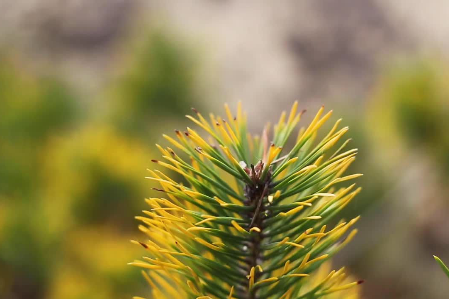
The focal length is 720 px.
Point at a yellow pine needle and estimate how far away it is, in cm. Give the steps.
Location: (154, 266)
Edge pixels: (128, 264), (179, 266)
Size in the image = √((179 − 128)² + (266 − 264)²) = 51 px
Real size ≈ 1.7 cm
Depth = focal length × real size ÷ size in the image = 720 × 1.7 ÷ 51 = 24.0 cm
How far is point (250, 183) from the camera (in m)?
0.249
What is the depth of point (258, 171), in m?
0.247
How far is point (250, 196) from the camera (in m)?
0.251
